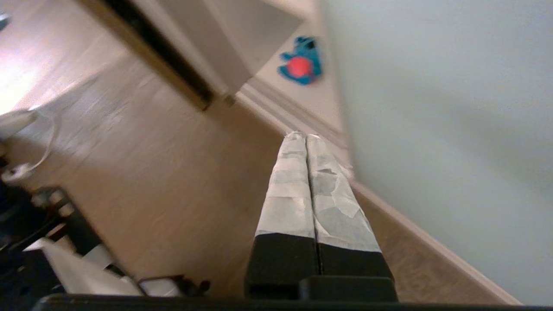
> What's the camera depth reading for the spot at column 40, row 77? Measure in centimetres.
approximately 167.6 centimetres
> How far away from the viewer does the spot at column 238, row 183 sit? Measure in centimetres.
approximately 100.7 centimetres
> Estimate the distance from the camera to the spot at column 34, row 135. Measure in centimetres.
approximately 148.1 centimetres
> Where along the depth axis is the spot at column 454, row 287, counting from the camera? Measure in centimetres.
approximately 71.5 centimetres
